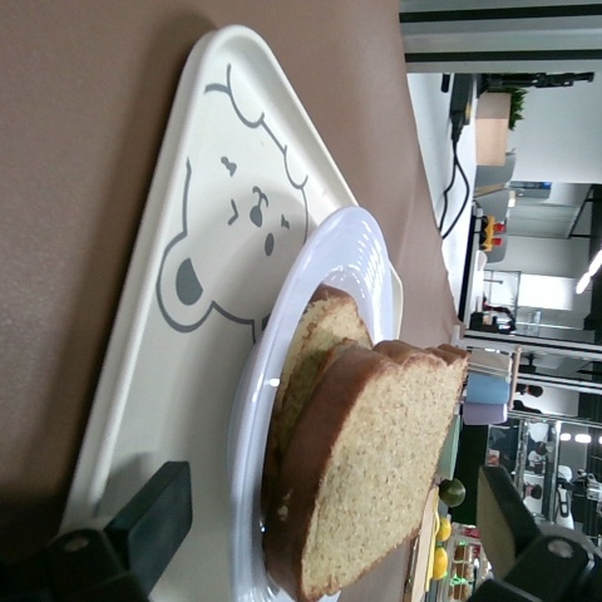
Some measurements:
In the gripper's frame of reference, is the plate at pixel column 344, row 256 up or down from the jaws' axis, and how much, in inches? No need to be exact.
Up 3 inches

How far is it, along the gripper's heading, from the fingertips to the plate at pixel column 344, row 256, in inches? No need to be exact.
~4 inches

